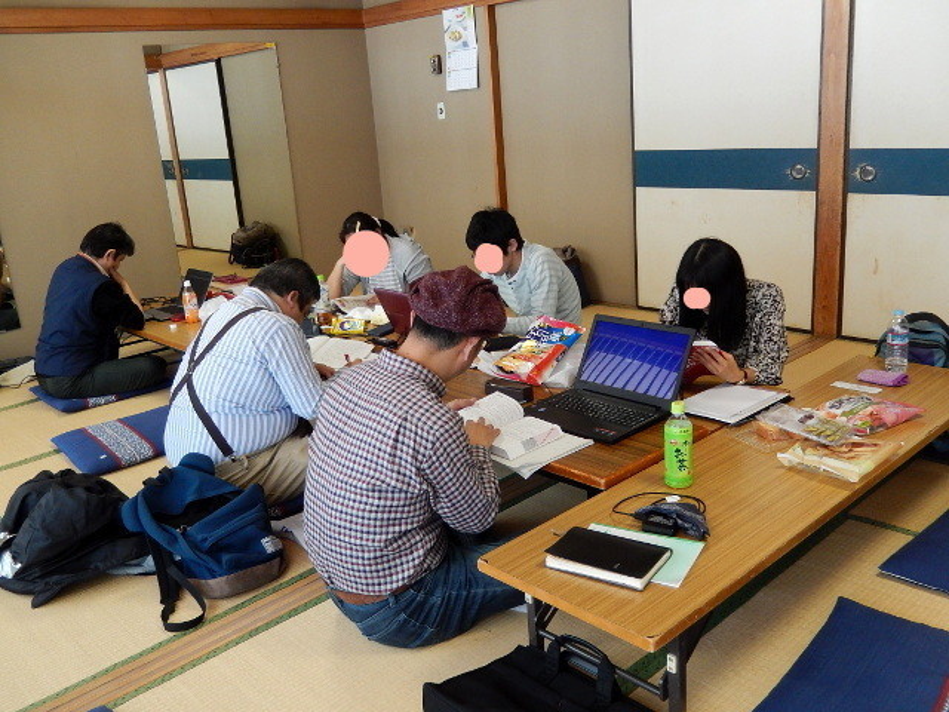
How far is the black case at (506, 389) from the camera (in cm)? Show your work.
Edges: (484, 384), (533, 396)
Real size ≈ 16.4 cm
Size in the image = √((533 − 484)² + (396 − 384)²) = 50 px
Focal length ≈ 880 px
Depth = focal length × real size ÷ size in the image = 880 × 16.4 ÷ 50 = 288.6 cm
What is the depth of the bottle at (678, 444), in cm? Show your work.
Edges: (679, 399), (679, 489)
Real size ≈ 21.8 cm
Size in the image = 489 − 399 = 90 px
Depth = focal length × real size ÷ size in the image = 880 × 21.8 ÷ 90 = 213.2 cm
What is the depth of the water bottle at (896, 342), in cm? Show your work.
Edges: (898, 310), (896, 373)
Real size ≈ 20.4 cm
Size in the image = √((898 − 896)² + (373 − 310)²) = 63 px
Depth = focal length × real size ÷ size in the image = 880 × 20.4 ÷ 63 = 285.0 cm
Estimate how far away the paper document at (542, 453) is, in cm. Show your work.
Edges: (497, 462), (592, 441)
Real size ≈ 26.7 cm
Size in the image = √((592 − 497)² + (462 − 441)²) = 97 px
Depth = focal length × real size ÷ size in the image = 880 × 26.7 ÷ 97 = 242.2 cm
